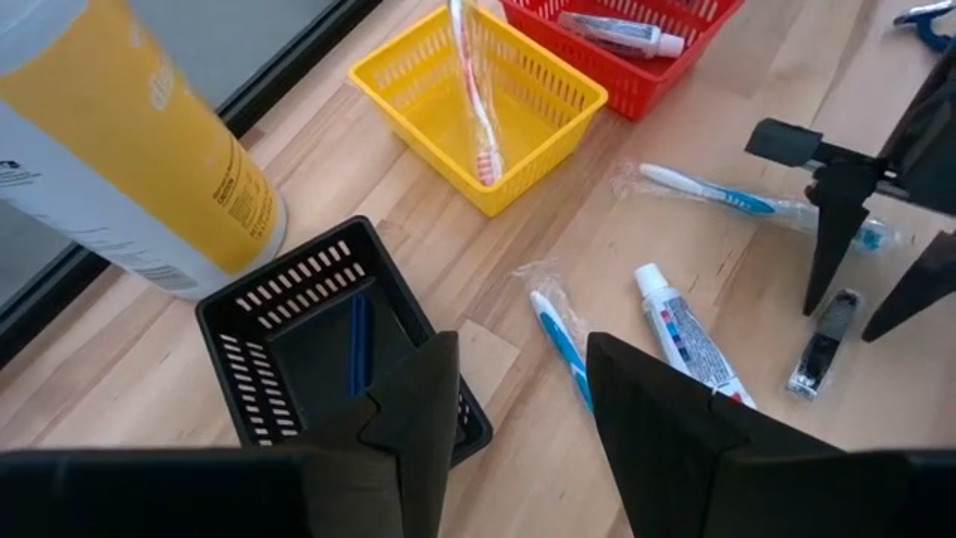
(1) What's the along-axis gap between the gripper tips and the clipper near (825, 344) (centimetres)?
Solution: 15.6
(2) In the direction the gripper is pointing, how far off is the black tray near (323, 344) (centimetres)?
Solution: 18.4
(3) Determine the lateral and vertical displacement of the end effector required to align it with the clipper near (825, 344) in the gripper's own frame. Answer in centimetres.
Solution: right: 19.2, down: 8.1
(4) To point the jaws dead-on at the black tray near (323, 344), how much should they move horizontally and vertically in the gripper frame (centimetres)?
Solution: left: 11.4, down: 9.6
